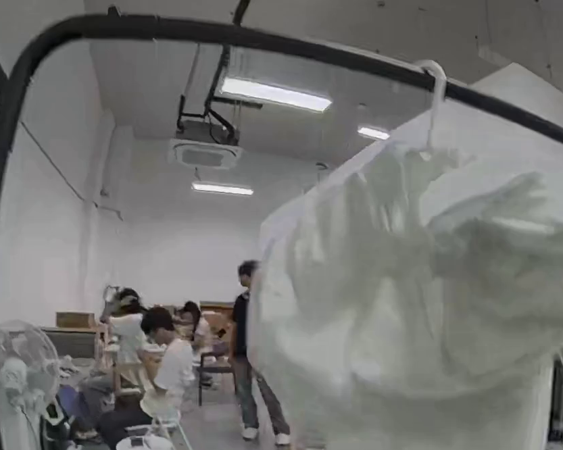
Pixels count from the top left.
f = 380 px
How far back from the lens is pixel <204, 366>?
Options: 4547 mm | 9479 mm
4547 mm
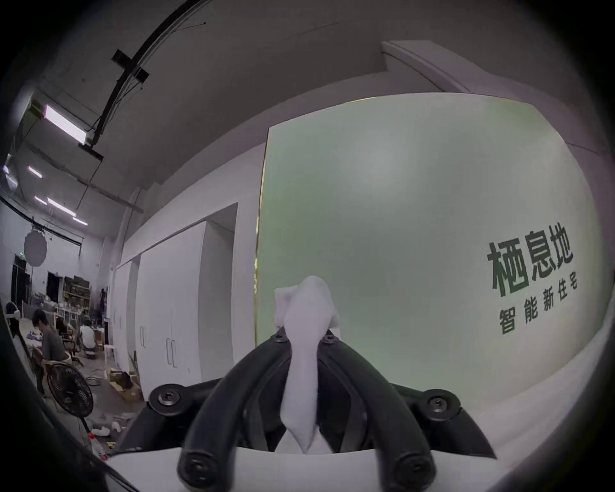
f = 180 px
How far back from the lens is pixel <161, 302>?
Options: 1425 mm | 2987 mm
1425 mm
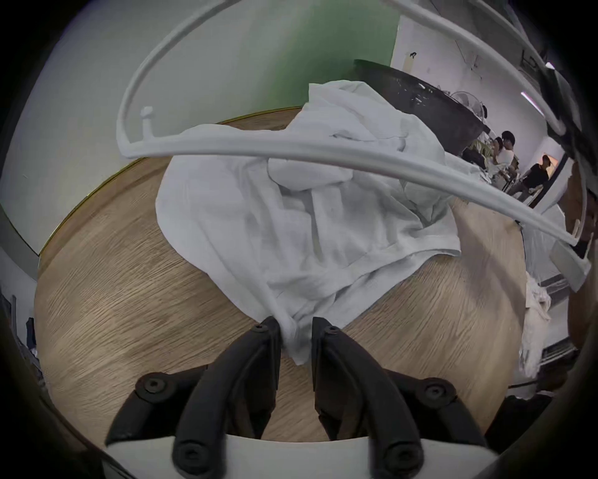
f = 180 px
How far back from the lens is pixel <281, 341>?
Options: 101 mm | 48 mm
101 mm
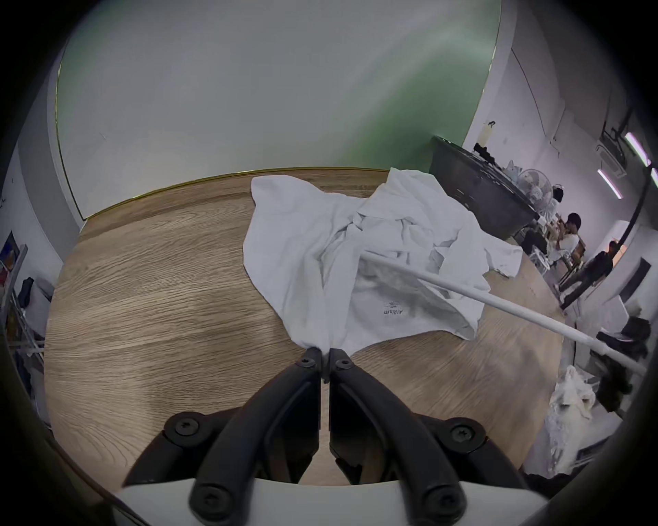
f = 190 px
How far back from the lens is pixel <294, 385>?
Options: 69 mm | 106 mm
69 mm
